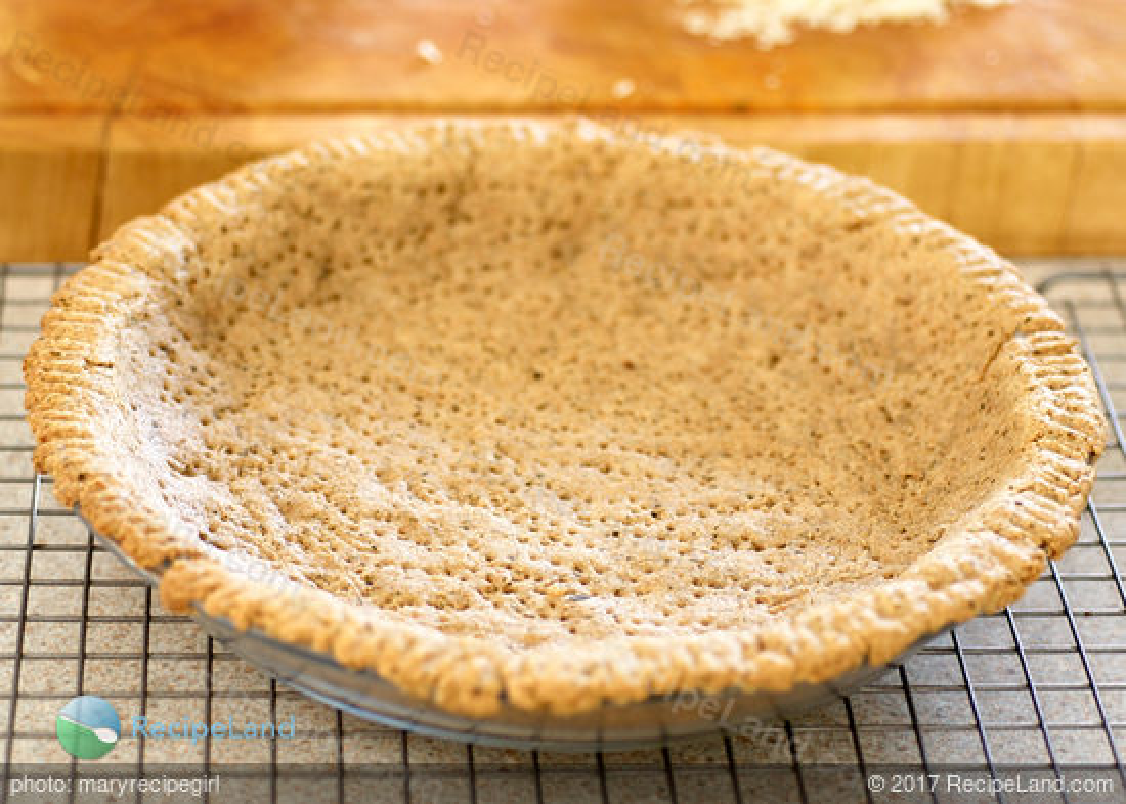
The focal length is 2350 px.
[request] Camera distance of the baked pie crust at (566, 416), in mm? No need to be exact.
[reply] 566 millimeters
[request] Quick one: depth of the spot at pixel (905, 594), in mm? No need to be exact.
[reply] 460 millimeters
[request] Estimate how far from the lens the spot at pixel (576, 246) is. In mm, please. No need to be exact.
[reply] 605 millimeters
